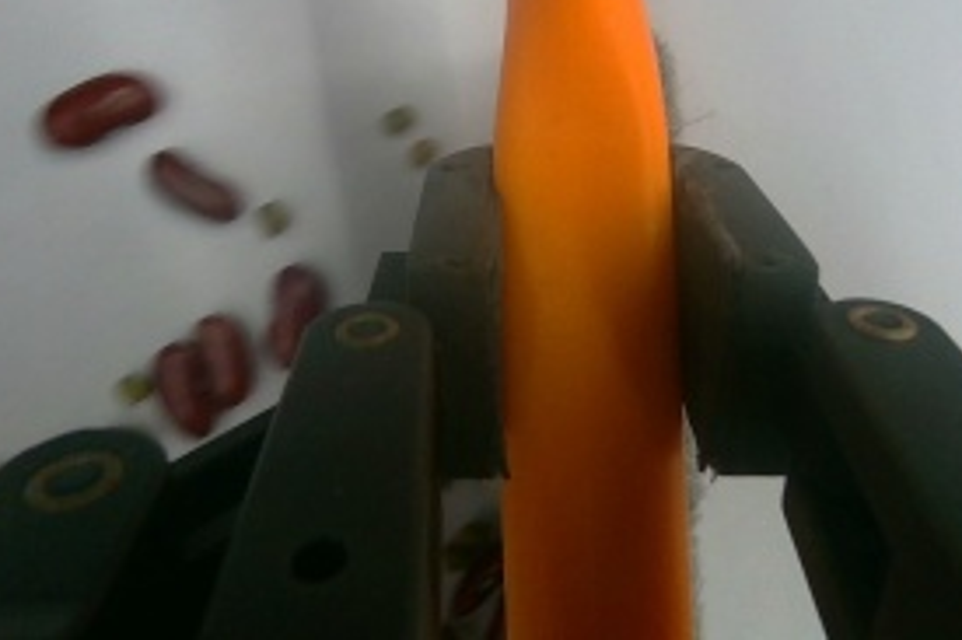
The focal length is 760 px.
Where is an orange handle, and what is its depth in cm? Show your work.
Location: (578, 64)
Endpoints: (503, 222), (674, 218)
Apparent size = √((674 - 503)² + (222 - 218)²) = 171 px
Real size ≈ 1.9 cm
Distance = focal length × real size / apparent size = 760 × 1.9 / 171 = 8.4 cm
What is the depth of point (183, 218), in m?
0.123
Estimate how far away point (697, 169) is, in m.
0.096
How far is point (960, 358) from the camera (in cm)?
6.7
